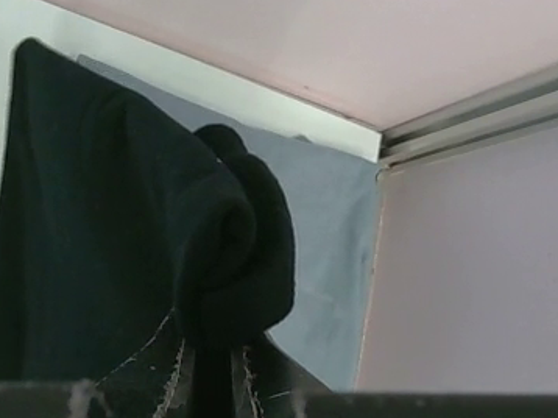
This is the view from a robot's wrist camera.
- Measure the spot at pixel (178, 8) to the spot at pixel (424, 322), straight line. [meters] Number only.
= 0.301
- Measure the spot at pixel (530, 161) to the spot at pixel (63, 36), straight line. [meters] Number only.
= 0.345
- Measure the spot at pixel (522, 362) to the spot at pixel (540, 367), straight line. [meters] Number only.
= 0.013
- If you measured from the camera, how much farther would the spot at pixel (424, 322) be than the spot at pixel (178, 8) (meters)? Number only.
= 0.065
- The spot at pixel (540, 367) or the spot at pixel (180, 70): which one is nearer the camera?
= spot at pixel (540, 367)
